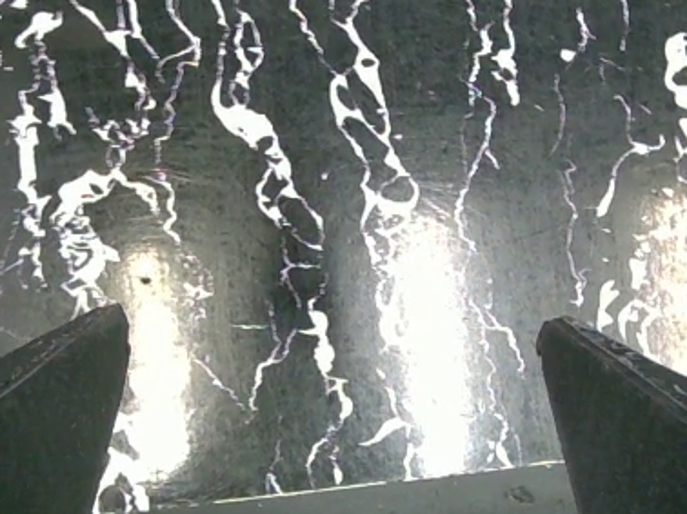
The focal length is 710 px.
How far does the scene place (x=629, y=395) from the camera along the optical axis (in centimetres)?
10.8

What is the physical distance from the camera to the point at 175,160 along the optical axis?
0.33 m

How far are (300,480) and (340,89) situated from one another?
185 millimetres

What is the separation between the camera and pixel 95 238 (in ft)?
1.07

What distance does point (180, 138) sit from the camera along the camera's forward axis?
0.33 meters

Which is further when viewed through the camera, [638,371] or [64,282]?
[64,282]

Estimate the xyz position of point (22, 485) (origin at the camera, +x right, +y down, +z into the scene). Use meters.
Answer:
(-0.044, 0.032, 0.098)

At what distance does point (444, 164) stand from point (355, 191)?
1.75 inches

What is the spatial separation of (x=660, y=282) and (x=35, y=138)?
12.00 inches

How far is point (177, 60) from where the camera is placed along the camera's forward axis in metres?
0.33

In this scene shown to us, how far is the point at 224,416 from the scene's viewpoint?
13.09 inches

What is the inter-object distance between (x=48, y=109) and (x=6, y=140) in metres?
0.02

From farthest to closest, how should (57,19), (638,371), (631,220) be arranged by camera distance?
(631,220)
(57,19)
(638,371)

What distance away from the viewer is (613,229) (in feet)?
1.13

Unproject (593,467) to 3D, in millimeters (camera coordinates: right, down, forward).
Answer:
(43, 36, 122)

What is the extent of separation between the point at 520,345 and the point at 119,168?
20.7 cm

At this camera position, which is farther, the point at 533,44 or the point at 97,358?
the point at 533,44

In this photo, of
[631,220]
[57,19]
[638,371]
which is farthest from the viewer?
[631,220]

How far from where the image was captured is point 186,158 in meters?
0.33

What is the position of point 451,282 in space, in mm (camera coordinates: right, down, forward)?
(51, 12, 338)

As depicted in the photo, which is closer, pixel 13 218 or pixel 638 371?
pixel 638 371

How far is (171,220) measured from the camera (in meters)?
0.33

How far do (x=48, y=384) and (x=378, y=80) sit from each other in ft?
0.84
